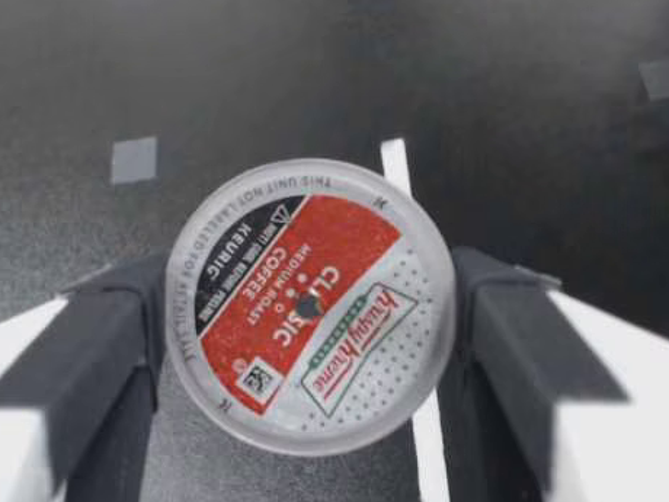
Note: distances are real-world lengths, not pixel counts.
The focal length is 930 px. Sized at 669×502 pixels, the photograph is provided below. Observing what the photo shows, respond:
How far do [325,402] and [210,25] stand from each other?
1.072 ft

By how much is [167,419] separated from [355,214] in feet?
0.71

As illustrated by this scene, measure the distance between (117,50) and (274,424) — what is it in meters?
0.33

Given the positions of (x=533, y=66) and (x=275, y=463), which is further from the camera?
(x=533, y=66)

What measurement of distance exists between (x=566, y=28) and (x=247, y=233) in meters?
0.30

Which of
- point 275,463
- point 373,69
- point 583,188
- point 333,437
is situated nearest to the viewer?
point 333,437

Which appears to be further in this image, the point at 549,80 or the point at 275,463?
the point at 549,80

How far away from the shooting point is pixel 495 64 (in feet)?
1.25

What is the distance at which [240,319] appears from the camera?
4.72 inches

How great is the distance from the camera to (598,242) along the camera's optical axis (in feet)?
1.09

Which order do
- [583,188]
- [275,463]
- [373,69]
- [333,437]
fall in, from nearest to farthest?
1. [333,437]
2. [275,463]
3. [583,188]
4. [373,69]

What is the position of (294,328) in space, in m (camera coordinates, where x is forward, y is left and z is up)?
(0.119, 0.005, -0.010)

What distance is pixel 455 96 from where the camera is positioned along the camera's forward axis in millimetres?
375

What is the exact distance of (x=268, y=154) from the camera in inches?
14.72

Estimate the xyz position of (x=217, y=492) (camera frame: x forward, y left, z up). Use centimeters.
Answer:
(30.3, 3.9, -8.0)

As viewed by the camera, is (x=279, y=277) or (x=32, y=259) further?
(x=32, y=259)

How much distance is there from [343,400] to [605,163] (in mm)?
256

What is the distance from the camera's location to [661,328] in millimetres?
311

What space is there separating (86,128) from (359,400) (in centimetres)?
30.7

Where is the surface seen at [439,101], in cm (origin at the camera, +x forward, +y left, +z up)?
(37.5, -4.2, 6.0)

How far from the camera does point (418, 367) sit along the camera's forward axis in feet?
0.38

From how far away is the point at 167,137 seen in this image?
38.6 cm

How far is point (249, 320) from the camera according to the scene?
120 millimetres
